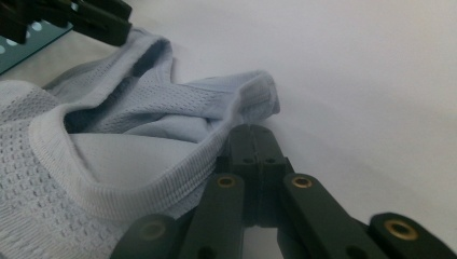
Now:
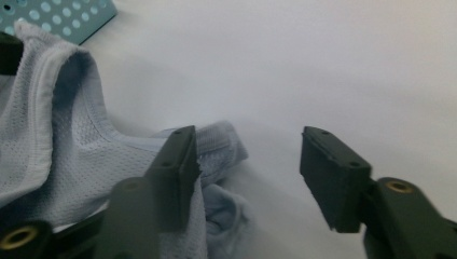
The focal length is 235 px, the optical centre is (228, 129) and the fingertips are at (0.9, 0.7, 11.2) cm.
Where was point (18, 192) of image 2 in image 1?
[76, 105]
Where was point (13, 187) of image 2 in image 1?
[72, 101]
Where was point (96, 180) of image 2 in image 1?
[144, 104]
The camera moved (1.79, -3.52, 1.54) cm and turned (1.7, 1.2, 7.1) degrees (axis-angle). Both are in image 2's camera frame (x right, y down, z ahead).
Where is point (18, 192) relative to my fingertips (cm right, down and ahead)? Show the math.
Match in image 1: (76, 105)
Lens distortion: small
With the camera's turn undone = (76, 105) rotated by (-1.7, -1.2, -7.1) degrees = (68, 131)
Disparity in y = 131 - 192 = -61 px
Pixels from centre = 131 - 129 = 2 px
Depth = (focal length * move down - pixels from centre * move ahead) / disparity = (235 * (-3.52) - 2 * 1.54) / (-61) = (-827.2 - 3.08) / (-61) = -830.28 / (-61) = 13.6 cm
Right of the camera = (x - centre x) * depth / focal length = (18 - 228) * 13.6 / 235 = -12.2 cm
Down from the camera = (y - centre y) * depth / focal length = (192 - 129) * 13.6 / 235 = 3.6 cm
From the fingertips = (right, down, depth) - fingertips = (-12.2, 3.6, 13.6) - (0.9, 0.7, 11.2) = (-13.1, 2.9, 2.4) cm
Between the fingers? no
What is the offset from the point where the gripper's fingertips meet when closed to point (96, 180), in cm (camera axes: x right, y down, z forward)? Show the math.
Match in image 1: (144, 104)
Lens distortion: small
With the camera's turn undone = (144, 104) rotated by (-1.7, -1.2, -7.1) degrees = (137, 122)
Disparity in y = 122 - 180 = -58 px
Pixels from centre = 122 - 129 = -7 px
Depth = (focal length * move down - pixels from centre * move ahead) / disparity = (235 * (-3.52) - (-7) * 1.54) / (-58) = (-827.2 - (-10.78)) / (-58) = -816.42 / (-58) = 14.1 cm
Right of the camera = (x - centre x) * depth / focal length = (96 - 228) * 14.1 / 235 = -7.9 cm
Down from the camera = (y - centre y) * depth / focal length = (180 - 129) * 14.1 / 235 = 3.1 cm
From the fingertips = (right, down, depth) - fingertips = (-7.9, 3.1, 14.1) - (0.9, 0.7, 11.2) = (-8.8, 2.4, 2.9) cm
Between the fingers? no
